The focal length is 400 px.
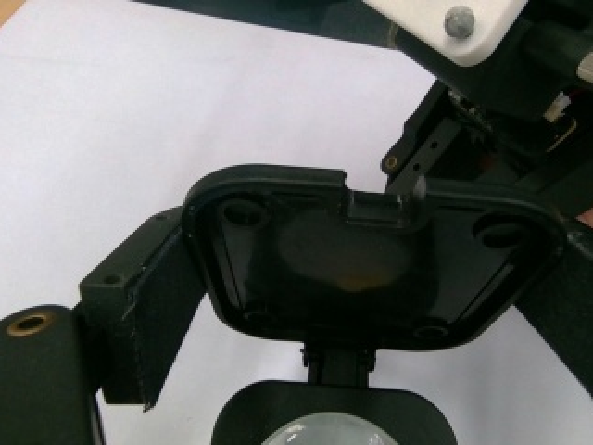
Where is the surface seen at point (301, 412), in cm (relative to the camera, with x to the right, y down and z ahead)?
(0.2, 5.7, 12.1)

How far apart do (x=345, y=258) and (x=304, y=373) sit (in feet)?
0.481

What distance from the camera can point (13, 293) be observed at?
0.736 feet

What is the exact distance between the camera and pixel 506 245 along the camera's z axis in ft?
0.224

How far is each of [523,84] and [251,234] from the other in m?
0.076

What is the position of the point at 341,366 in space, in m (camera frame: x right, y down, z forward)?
(0.013, 0.040, 0.111)

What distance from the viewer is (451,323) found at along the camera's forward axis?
91 millimetres

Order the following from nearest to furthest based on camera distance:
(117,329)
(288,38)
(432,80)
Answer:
1. (117,329)
2. (432,80)
3. (288,38)

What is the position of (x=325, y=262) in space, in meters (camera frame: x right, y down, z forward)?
(0.006, 0.008, 0.076)

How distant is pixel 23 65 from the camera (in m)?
0.303

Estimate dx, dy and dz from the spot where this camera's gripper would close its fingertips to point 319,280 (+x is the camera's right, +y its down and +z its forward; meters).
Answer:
(-0.010, 0.010, -0.029)

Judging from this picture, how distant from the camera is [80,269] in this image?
23.1cm

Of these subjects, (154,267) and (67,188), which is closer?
(154,267)

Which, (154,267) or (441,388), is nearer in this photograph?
(154,267)

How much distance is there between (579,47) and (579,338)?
0.191ft

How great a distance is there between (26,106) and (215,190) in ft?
0.956

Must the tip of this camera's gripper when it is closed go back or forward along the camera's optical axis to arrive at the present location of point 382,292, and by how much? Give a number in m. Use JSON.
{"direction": "back", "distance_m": 0.028}

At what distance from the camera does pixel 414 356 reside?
0.207 m

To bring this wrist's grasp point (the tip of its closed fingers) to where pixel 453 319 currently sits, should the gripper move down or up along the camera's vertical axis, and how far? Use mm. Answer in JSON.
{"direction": "down", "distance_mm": 20}

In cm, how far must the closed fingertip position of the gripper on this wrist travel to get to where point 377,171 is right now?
15.8

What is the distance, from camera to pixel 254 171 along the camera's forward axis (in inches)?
2.49

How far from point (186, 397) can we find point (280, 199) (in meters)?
0.170

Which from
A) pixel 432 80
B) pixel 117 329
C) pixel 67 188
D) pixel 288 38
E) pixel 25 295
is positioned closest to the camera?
pixel 117 329

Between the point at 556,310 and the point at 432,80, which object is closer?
the point at 556,310

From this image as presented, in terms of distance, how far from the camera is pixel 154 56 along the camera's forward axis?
308mm

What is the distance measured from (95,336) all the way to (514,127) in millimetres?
117

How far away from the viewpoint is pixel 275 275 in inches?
3.23
